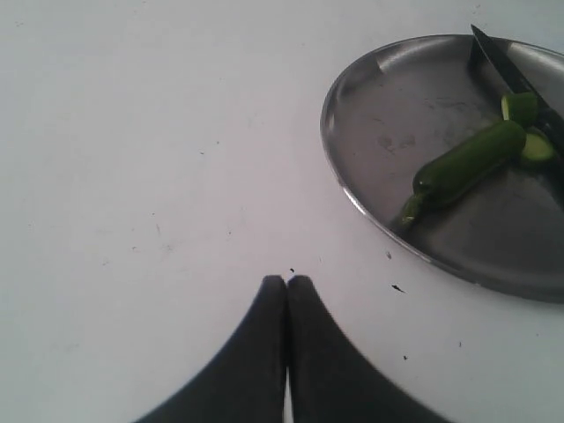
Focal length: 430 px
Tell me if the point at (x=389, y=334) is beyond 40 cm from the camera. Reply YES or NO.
NO
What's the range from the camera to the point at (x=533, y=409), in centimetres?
19.1 cm
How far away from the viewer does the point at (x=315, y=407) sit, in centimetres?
6.2 cm
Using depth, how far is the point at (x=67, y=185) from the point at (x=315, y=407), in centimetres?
24.9 cm
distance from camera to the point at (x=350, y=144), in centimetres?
30.0 cm
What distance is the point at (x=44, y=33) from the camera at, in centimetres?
39.2 cm
